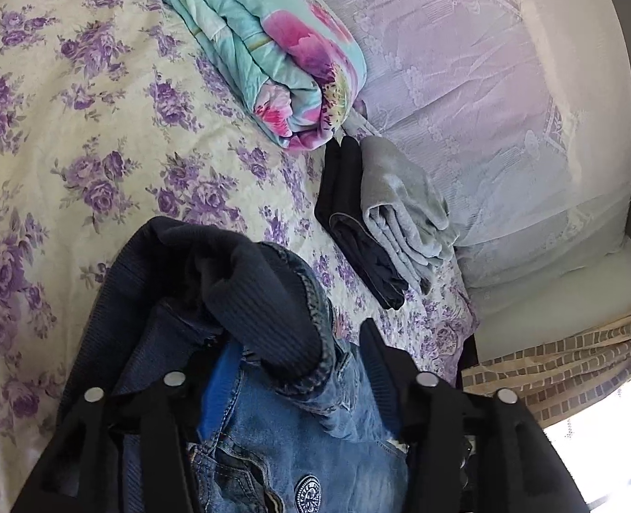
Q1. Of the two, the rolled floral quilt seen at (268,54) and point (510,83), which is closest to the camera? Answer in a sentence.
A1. The rolled floral quilt seen at (268,54) and point (510,83) differ in depth, and the closer of them is the rolled floral quilt seen at (268,54).

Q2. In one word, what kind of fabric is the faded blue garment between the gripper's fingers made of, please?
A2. Denim

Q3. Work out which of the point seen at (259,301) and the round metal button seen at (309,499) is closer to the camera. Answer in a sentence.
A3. Comparing the point seen at (259,301) and the round metal button seen at (309,499), the smaller distance from the camera belongs to the point seen at (259,301).

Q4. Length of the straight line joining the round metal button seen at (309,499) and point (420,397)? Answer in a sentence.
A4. The distance separating the round metal button seen at (309,499) and point (420,397) is roughly 0.209 metres.

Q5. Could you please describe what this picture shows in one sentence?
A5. A black two-fingered gripper is positioned over a denim garment with dark knitted parts on a purple floral sheet, with folded clothes and a bundle of colourful fabric nearby.

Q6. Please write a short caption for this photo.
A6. A gripper reaches over a denim garment on a floral-patterned bed.

